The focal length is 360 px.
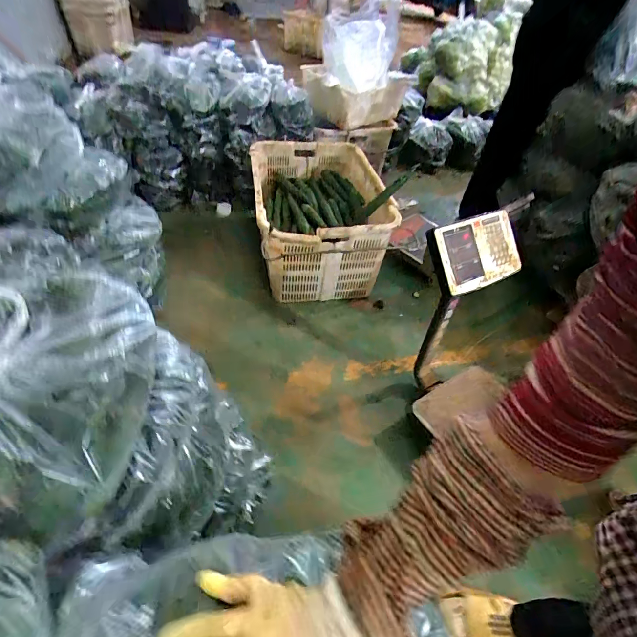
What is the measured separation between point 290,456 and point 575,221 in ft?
4.447

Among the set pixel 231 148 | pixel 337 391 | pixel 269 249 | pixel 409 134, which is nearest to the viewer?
pixel 337 391

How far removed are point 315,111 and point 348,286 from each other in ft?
2.722

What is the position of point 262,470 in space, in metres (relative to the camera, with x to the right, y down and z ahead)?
(-0.130, 0.354, 0.845)

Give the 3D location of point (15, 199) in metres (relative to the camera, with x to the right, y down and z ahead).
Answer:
(-0.742, -0.292, 0.889)

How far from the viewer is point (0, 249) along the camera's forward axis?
0.737 m

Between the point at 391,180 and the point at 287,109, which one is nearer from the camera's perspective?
the point at 287,109

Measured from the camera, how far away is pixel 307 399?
1.120 metres

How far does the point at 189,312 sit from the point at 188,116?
2.829ft

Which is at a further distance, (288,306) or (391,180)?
(391,180)

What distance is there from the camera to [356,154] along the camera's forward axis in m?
1.684

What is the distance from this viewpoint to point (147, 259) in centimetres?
123.5

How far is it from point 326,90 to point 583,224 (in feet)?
3.809

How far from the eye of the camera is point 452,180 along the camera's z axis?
7.102ft

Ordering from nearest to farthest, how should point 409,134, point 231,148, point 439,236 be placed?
point 439,236 → point 231,148 → point 409,134

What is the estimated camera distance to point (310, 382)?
1.179 m

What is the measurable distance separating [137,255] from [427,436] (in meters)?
1.057

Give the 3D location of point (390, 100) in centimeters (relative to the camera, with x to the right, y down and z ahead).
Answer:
(36.0, -109.1, 181.6)

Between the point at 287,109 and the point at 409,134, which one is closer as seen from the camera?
the point at 287,109

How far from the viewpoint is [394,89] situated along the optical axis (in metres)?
1.799

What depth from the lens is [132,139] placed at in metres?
1.553

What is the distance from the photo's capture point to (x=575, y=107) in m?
1.229

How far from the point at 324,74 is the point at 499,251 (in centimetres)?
110.9
